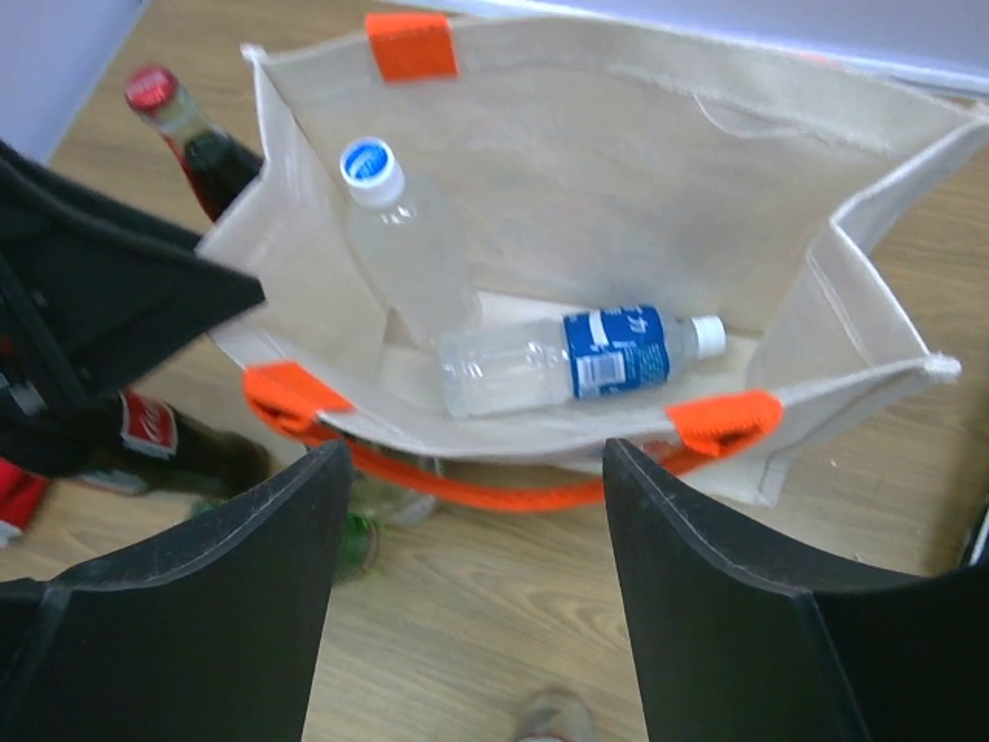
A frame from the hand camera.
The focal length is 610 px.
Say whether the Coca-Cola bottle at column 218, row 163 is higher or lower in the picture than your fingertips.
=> higher
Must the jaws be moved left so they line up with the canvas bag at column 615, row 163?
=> no
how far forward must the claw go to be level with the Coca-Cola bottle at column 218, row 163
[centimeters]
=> 24.3cm
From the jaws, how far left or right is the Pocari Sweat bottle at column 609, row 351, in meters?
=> right: 0.085m
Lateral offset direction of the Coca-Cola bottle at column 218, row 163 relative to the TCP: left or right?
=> left
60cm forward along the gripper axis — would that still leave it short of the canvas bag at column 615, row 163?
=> no
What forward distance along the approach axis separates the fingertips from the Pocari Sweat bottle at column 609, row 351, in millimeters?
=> 205mm
